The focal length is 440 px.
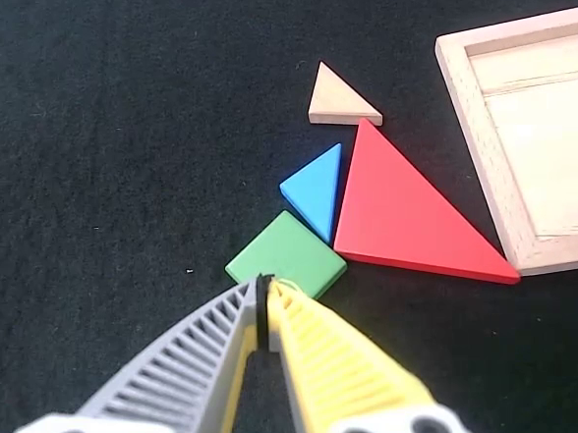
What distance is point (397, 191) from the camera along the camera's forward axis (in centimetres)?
17.3

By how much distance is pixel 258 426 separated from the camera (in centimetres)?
15.3

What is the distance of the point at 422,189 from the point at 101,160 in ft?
0.504

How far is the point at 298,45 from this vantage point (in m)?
0.227

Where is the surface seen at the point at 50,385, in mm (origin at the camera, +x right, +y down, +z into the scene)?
(-94, 67, 177)

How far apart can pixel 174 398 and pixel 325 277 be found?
0.086m

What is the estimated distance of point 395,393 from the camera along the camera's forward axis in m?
0.086

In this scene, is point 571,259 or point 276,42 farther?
point 276,42

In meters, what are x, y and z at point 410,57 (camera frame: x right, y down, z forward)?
(0.057, -0.075, 0.209)

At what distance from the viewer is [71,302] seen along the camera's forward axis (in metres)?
0.191

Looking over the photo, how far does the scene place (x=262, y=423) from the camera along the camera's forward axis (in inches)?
6.03

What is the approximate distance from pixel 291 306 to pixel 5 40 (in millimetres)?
276

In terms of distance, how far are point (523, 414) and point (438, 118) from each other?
117 mm

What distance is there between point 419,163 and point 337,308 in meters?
0.070

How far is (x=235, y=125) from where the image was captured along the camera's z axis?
8.40 inches

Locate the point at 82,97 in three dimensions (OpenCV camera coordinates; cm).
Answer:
(-11.2, -6.5, 24.4)

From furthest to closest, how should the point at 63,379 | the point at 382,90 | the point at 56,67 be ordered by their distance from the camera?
the point at 56,67 > the point at 382,90 > the point at 63,379

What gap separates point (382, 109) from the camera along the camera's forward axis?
7.86 inches

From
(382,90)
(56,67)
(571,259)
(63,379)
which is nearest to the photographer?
(571,259)

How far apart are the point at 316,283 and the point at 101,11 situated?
223mm

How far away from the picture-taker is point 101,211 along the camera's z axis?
208 mm

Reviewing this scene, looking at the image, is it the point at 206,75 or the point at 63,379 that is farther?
the point at 206,75

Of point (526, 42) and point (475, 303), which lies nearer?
point (475, 303)
